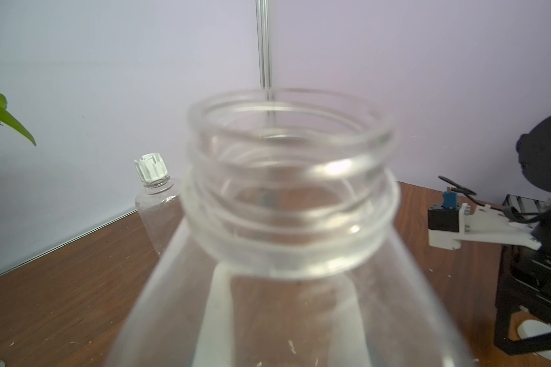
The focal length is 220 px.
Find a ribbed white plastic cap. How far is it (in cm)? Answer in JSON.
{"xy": [150, 170], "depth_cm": 27.8}
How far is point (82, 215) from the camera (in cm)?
46.4
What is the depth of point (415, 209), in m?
0.475
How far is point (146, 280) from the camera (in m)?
0.344
